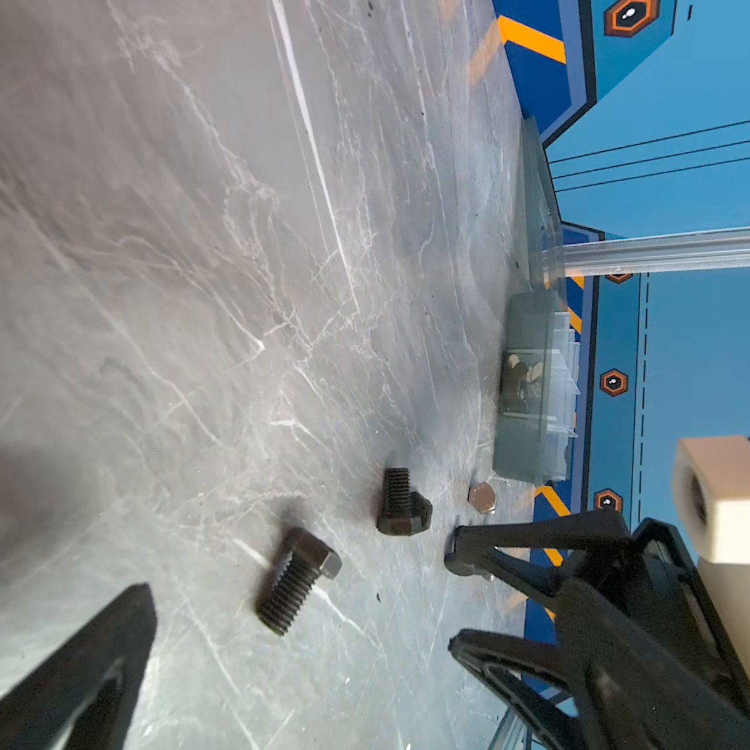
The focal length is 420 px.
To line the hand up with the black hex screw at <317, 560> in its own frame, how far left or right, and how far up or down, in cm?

To center the black hex screw at <317, 560> on the tool axis, the gripper moves 1.4 cm left and 4.7 cm down.

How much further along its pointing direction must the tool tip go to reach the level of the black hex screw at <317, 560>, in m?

The black hex screw at <317, 560> is 0.052 m ahead.

